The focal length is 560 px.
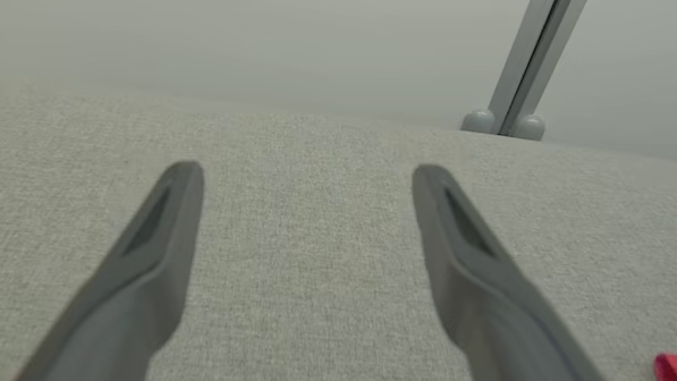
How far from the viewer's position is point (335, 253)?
0.937ft

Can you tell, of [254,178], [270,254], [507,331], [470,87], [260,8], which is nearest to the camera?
[507,331]

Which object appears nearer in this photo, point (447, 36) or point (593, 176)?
point (593, 176)

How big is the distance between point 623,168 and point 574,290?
17.9cm

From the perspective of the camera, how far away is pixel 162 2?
625mm

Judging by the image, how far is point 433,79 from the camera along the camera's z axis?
0.698 metres

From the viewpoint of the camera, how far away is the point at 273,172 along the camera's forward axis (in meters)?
0.335

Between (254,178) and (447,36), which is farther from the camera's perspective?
(447,36)

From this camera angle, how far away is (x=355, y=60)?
2.224ft

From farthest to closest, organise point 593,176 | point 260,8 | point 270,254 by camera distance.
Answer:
point 260,8 → point 593,176 → point 270,254

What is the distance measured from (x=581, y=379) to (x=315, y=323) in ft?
0.620

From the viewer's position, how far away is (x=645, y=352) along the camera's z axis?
27.0cm

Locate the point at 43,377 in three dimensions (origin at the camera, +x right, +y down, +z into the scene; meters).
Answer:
(-0.034, 0.021, 0.064)

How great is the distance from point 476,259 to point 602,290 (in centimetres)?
25.0

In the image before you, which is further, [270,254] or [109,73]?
[109,73]

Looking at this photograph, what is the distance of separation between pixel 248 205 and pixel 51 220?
0.323 feet

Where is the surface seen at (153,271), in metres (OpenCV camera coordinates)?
(-0.026, 0.011, 0.079)

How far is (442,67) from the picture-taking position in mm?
688

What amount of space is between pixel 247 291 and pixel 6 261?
10.9 cm

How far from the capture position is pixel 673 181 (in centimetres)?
42.2

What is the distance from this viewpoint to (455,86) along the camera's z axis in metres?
0.705

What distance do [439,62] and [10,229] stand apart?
0.537 m

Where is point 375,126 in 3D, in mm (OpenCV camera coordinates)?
(28, -49, 418)
